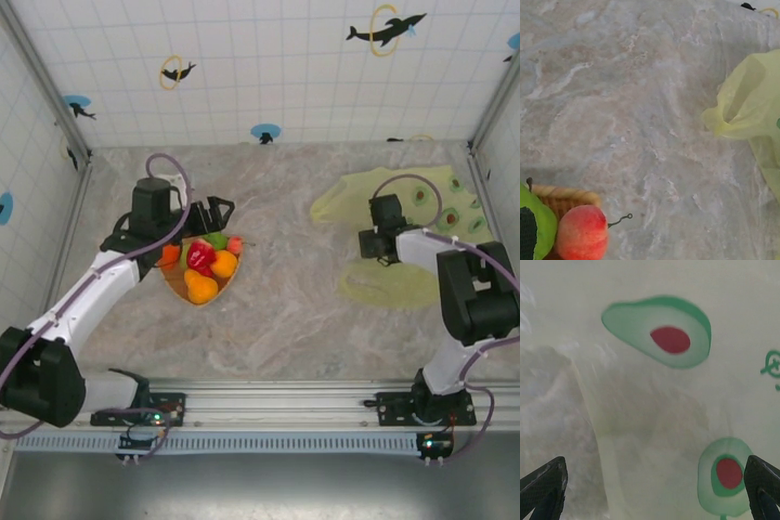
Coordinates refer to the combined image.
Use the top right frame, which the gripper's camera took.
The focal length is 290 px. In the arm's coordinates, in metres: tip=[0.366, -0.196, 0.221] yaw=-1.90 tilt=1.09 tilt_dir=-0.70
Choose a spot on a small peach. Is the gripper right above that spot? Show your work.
Small peach: pixel (581, 233)
Spot straight below the gripper: (553, 252)
Gap right in the image ≈ 0.014 m
Gap up in the image ≈ 0.013 m
Image right, in the arm's axes = (cos(yaw), sin(yaw)) = (cos(-1.90), sin(-1.90)) = (-0.323, -0.946)
Image up, in the arm's axes = (-sin(yaw), cos(yaw)) = (0.946, -0.323)
Move = gap right · image right + gap up · image up = 0.014 · (-0.323, -0.946) + 0.013 · (0.946, -0.323) = (0.008, -0.017) m
Target = tip + move = (0.366, -0.196) + (0.008, -0.017) = (0.374, -0.213) m
Distance to move = √(0.008² + (-0.017)²) = 0.019 m
Lined up (within 0.02 m)? 0.019 < 0.02, so yes
